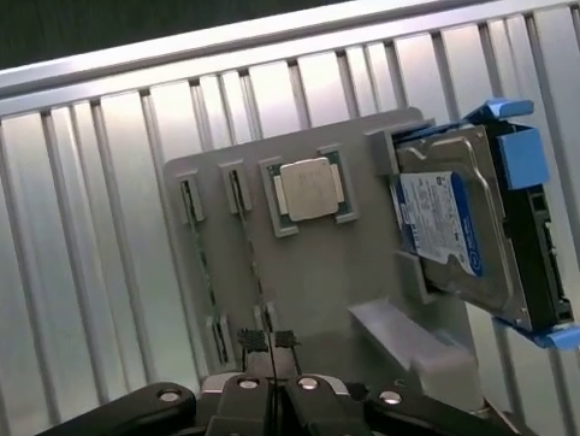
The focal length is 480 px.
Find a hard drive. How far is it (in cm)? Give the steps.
Pixel: (474, 218)
Edges: (459, 128), (493, 315)
Size in the image = sqrt((493 - 459)^2 + (315 - 128)^2) = 190 px
True size ≈ 10.2 cm
Distance = focal length * true size / size in the image = 480 * 10.2 / 190 = 25.8 cm
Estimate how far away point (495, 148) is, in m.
0.223
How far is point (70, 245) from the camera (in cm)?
37.0
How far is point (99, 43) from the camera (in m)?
1.216
